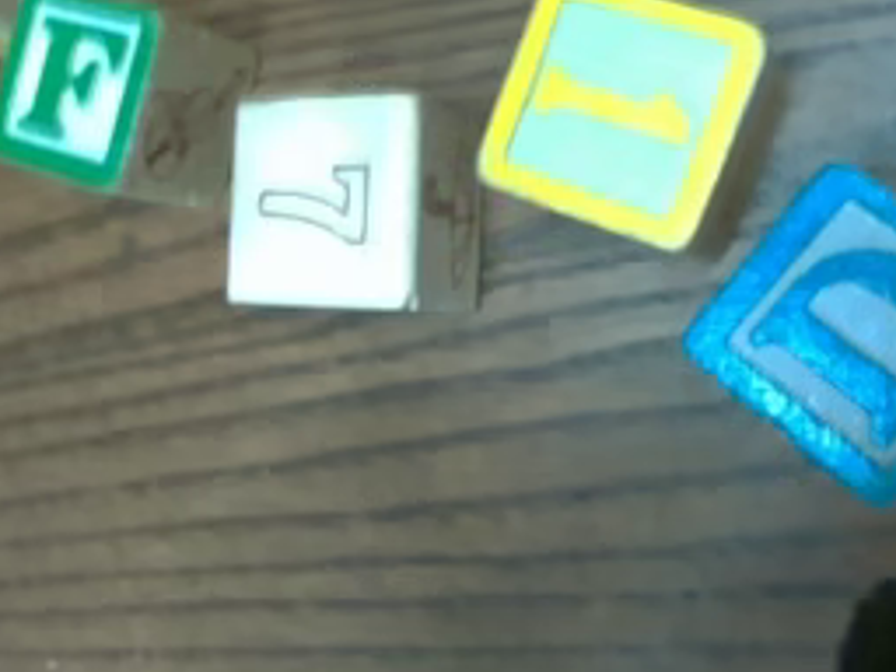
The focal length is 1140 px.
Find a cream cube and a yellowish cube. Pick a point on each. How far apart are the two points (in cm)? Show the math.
Cream cube: at (351, 162), depth ~ 16.1 cm
Yellowish cube: at (624, 99), depth ~ 14.4 cm
Offset across the image ~ 3.5 cm
Depth offset = 16.1 - 14.4 = 1.7 cm
Distance = sqrt(offset across the image**2 + depth offset**2) = sqrt(3.5**2 + 1.7**2) = 3.9 cm
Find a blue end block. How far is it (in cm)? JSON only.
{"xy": [873, 330], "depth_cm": 12.9}
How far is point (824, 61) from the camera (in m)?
0.162
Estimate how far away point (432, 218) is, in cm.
16.2
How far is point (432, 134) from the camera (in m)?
0.161
